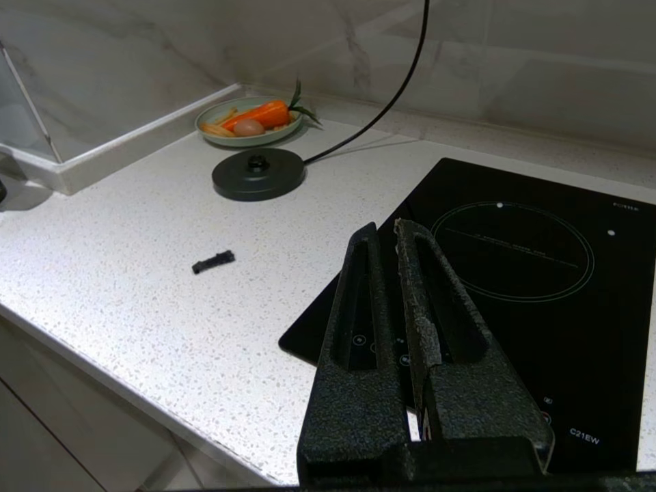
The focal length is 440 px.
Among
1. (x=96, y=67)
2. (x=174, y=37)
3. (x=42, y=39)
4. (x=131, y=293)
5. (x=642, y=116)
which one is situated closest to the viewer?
(x=131, y=293)

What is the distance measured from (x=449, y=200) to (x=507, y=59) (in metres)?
0.226

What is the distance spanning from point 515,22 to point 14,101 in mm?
698

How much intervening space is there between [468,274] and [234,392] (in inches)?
10.63

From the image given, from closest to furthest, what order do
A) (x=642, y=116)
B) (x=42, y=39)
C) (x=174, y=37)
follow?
1. (x=642, y=116)
2. (x=42, y=39)
3. (x=174, y=37)

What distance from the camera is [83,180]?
2.309 ft

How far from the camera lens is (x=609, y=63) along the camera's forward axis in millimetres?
548

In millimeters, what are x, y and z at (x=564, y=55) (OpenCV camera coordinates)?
(320, -257, 573)

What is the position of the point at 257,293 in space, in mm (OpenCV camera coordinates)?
(-76, 53, 493)

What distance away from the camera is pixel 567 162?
629 millimetres

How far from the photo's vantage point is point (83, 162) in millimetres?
696

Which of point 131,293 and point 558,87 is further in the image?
point 558,87

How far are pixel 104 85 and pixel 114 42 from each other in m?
0.066

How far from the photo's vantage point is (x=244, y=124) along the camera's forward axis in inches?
30.27

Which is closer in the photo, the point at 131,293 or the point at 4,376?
the point at 131,293

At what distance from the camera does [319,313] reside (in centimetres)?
45.5

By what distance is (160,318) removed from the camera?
47.7cm

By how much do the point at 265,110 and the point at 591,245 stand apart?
565 mm

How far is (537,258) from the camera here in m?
0.489

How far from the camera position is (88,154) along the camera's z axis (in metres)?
0.705

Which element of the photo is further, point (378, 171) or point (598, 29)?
point (378, 171)

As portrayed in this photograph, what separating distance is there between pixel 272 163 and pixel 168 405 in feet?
1.316

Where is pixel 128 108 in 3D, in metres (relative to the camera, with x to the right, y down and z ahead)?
(-0.324, -0.224, 0.742)
